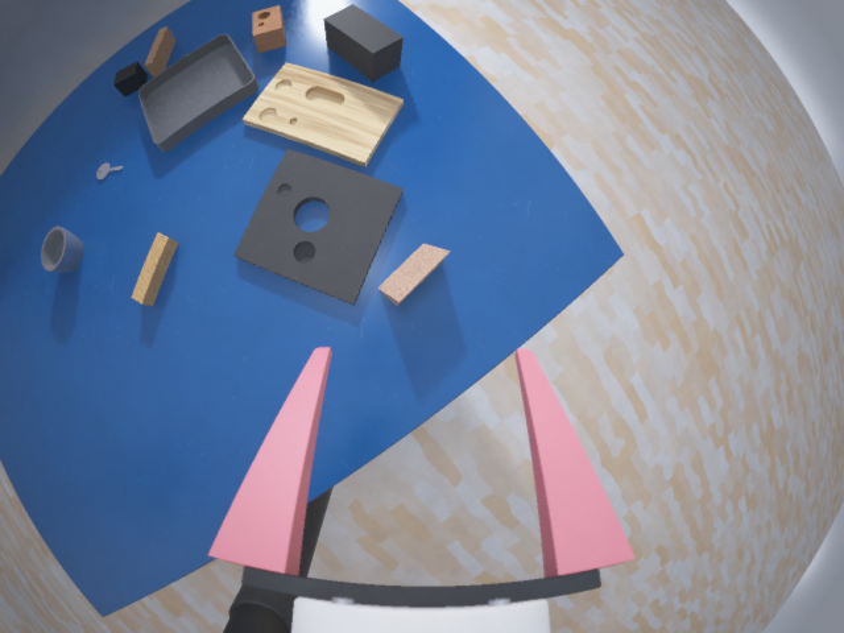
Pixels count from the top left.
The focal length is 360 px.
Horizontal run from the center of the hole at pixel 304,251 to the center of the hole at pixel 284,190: 79 mm
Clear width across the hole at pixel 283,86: 24 mm
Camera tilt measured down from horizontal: 82°
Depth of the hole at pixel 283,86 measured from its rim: 4 mm
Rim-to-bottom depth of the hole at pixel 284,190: 4 mm
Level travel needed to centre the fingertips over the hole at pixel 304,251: 139 mm
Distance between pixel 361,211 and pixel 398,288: 98 mm
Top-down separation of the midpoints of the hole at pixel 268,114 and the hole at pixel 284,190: 115 mm
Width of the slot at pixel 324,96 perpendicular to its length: 26 mm
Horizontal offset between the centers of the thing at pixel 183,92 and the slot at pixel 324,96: 205 mm
